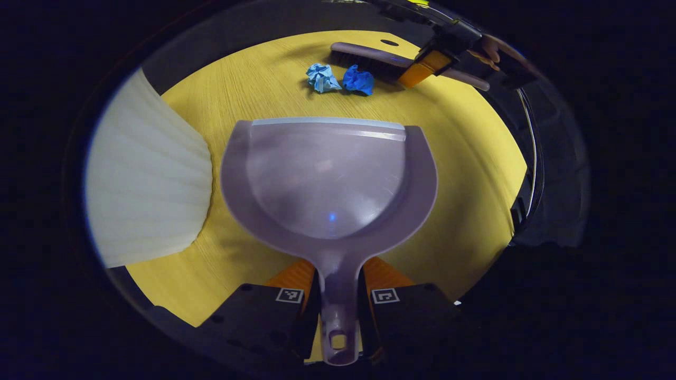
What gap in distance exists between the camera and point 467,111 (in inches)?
9.22

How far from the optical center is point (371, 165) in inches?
6.56

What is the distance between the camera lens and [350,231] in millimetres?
155

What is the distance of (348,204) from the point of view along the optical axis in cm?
15.9

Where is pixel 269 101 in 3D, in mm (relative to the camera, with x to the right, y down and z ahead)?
(-89, -138, 178)

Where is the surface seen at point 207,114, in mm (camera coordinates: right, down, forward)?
(-187, -130, 164)

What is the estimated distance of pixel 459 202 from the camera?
19.7cm

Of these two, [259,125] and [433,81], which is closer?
[259,125]

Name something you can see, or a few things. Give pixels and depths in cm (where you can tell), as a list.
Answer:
- dark blue wad [358, 81]: 17.0 cm
- white ribbed garbage bin [145, 174]
- lilac dustpan [327, 179]: 16.2 cm
- broom [369, 58]
- light blue wad [322, 79]: 15.7 cm

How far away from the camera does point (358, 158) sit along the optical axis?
167 mm

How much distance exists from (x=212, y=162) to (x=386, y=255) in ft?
0.77

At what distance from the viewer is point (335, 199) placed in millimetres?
159

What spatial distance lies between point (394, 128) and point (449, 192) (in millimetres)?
125

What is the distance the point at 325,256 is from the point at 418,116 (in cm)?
24.2

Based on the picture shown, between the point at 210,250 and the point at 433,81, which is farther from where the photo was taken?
the point at 433,81

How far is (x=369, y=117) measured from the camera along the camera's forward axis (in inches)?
7.63

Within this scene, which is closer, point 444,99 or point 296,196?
point 296,196

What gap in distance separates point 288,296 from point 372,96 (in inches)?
10.44
